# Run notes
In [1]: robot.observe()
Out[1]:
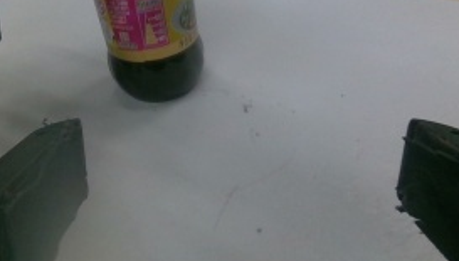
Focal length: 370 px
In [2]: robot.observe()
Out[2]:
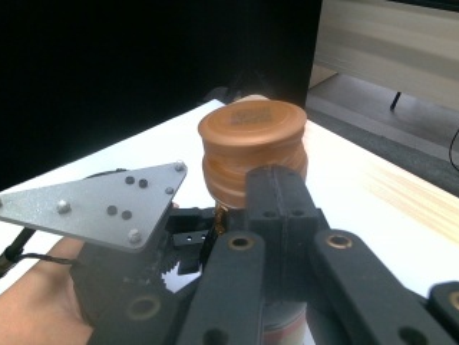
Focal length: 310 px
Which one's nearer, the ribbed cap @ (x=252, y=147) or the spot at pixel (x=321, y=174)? The ribbed cap @ (x=252, y=147)
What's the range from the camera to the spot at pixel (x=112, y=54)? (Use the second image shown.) 103.2 cm
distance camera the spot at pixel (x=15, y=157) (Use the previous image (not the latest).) 7.1 cm
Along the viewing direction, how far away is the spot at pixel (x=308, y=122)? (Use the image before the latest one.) 22.2 cm
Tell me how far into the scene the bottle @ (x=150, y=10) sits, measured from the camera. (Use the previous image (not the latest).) 19.6 cm
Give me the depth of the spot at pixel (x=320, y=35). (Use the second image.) 151.0 cm
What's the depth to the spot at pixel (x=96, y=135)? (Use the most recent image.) 117.1 cm
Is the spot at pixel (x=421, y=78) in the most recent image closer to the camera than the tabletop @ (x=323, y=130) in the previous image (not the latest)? No
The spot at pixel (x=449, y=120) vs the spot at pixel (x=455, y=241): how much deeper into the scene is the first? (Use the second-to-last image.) 13.4 cm
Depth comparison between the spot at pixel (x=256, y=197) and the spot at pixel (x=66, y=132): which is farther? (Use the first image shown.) The spot at pixel (x=256, y=197)
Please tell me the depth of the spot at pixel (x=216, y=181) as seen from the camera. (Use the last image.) 13.7 cm
